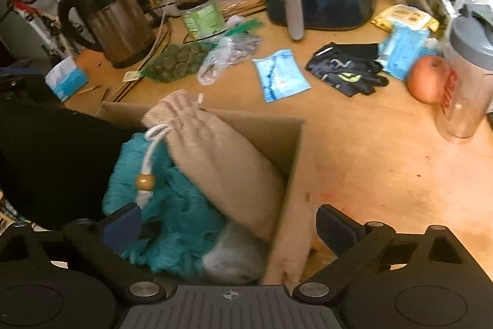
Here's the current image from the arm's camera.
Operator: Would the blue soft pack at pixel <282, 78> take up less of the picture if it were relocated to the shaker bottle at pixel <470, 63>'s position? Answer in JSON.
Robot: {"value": "no"}
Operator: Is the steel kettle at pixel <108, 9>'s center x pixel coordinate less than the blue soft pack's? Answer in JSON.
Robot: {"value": "yes"}
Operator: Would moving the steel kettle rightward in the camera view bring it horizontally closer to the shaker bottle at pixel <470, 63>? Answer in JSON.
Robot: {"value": "yes"}
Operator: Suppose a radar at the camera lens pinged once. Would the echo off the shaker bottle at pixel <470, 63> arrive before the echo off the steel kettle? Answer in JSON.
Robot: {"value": "yes"}
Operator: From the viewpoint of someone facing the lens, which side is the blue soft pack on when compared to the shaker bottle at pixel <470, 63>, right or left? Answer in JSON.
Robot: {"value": "right"}
